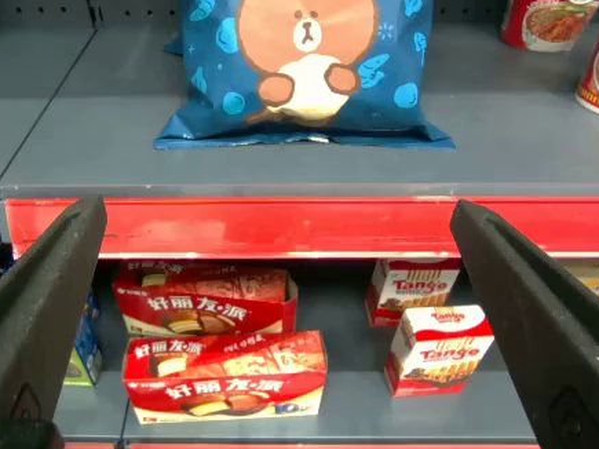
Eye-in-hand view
What distance separates pixel (314, 42) from the camera (mm)? Roughly is fine.
=> 309
Ranking pixel (271, 232) and pixel (81, 237) by distance from the camera, which comes out farther?
=> pixel (271, 232)
Can you tell me which is farther away, pixel (267, 422) or pixel (65, 76)?
=> pixel (267, 422)
Give me the depth of pixel (335, 115). Measure in mm. Roughly is fine.
=> 338
